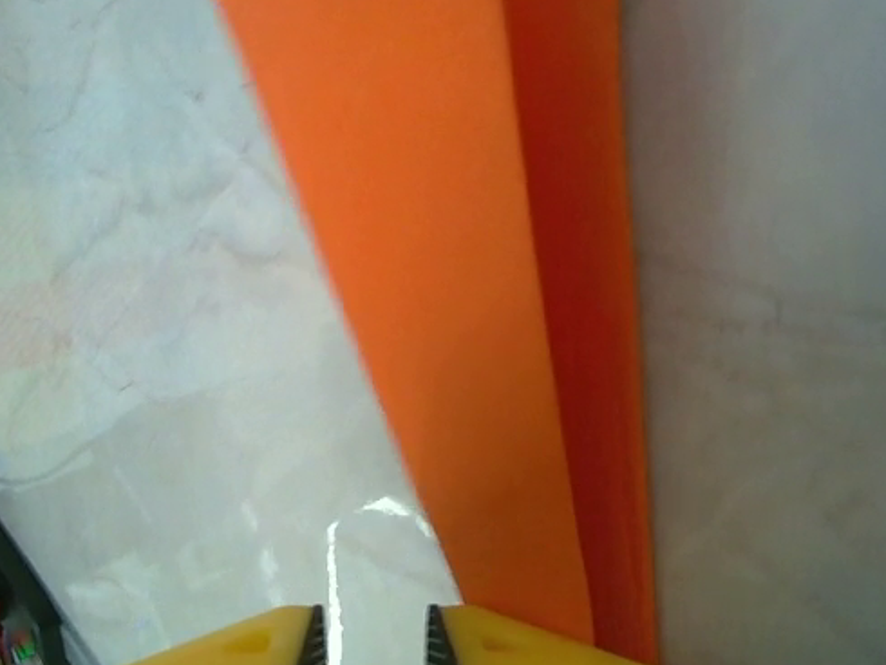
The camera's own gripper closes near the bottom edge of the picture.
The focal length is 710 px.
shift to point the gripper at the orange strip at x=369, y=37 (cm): 0 to the left, 7 up
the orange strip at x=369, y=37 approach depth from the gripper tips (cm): 2
